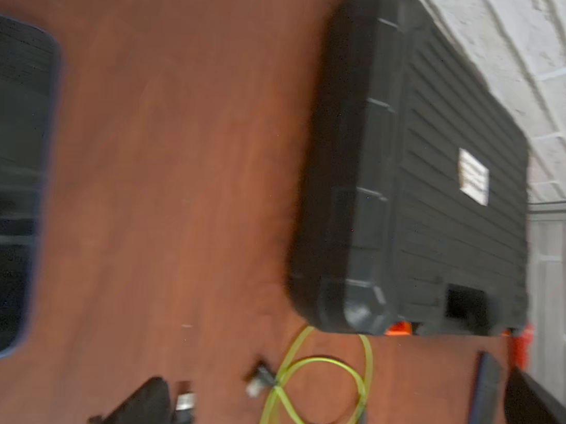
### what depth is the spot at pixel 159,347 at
That's 231 millimetres.

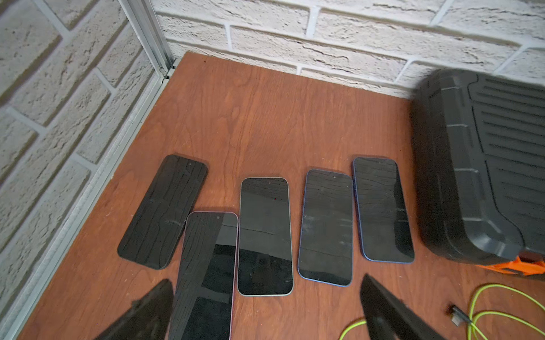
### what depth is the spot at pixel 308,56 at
That's 387 millimetres.

